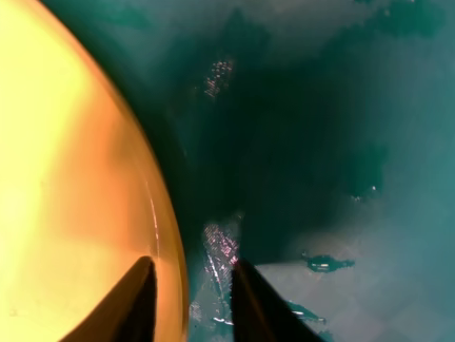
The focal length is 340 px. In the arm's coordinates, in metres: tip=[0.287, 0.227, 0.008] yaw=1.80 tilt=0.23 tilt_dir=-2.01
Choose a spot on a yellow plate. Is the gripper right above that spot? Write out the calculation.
Yellow plate: at (13, 198)
Spot straight below the gripper: (198, 250)
Error right in the picture ≈ -0.063 m
Error up in the picture ≈ 0.014 m
Picture right, in the arm's axes = (cos(yaw), sin(yaw)) = (cos(1.80), sin(1.80)) = (-0.227, 0.974)
Picture up, in the arm's axes = (-sin(yaw), cos(yaw)) = (-0.974, -0.227)
Move = error right × picture right + error up × picture up = -0.063 × (-0.227, 0.974) + 0.014 × (-0.974, -0.227) = (0.001, -0.065) m
New position = tip + move = (0.287, 0.227) + (0.001, -0.065) = (0.288, 0.162) m
Distance to move = √(0.001² + (-0.065)²) = 0.065 m
Lined up (within 0.02 m)? 0.065 ≥ 0.02, so no
